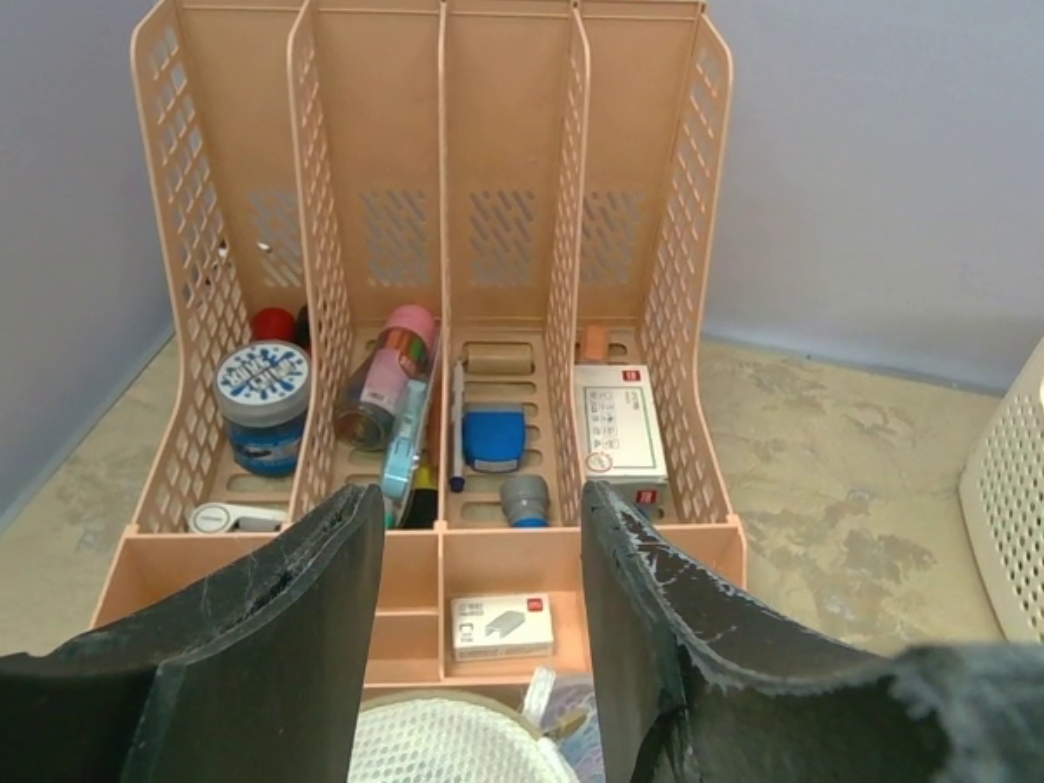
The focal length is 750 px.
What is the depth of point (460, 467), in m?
0.515
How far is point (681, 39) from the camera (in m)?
0.469
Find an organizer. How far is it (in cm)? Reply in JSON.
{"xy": [484, 134], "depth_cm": 50.7}
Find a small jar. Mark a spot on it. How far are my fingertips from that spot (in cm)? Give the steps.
Where the fingertips would meet: at (481, 494), depth: about 14.8 cm
Small jar: at (265, 374), depth: about 48.8 cm
Forward = object depth - fingertip depth = 48.8 - 14.8 = 34.0 cm
Right of the fingertips: about -15.8 cm
Down from the fingertips: about -2.3 cm
Total distance = sqrt(forward^2 + right^2 + down^2) = sqrt(34.0^2 + (-15.8)^2 + (-2.3)^2) = 37.6 cm
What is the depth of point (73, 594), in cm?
45.0
